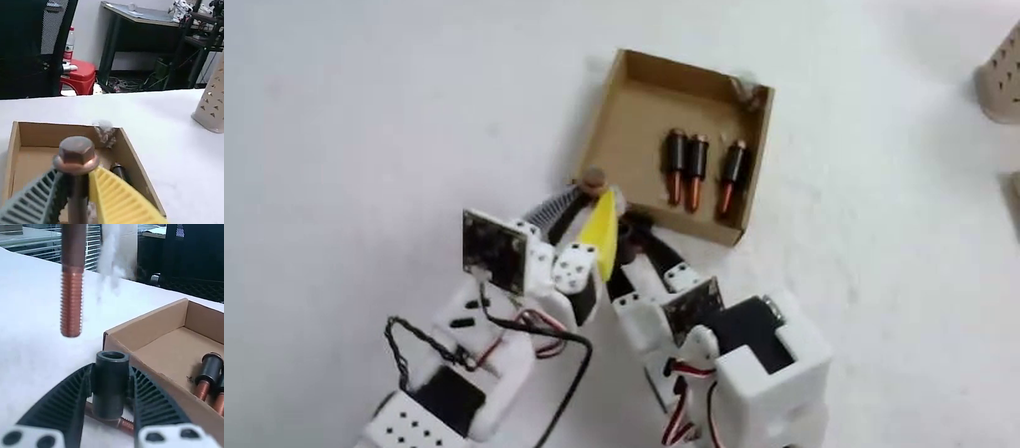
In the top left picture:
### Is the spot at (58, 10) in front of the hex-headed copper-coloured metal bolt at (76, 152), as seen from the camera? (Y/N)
N

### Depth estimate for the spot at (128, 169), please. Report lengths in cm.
34.0 cm

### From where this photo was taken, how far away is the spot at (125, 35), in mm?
2155 mm

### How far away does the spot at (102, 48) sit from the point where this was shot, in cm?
226.4 cm

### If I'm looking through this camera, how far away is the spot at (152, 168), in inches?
15.9 in

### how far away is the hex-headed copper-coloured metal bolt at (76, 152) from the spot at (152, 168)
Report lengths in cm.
30.8 cm

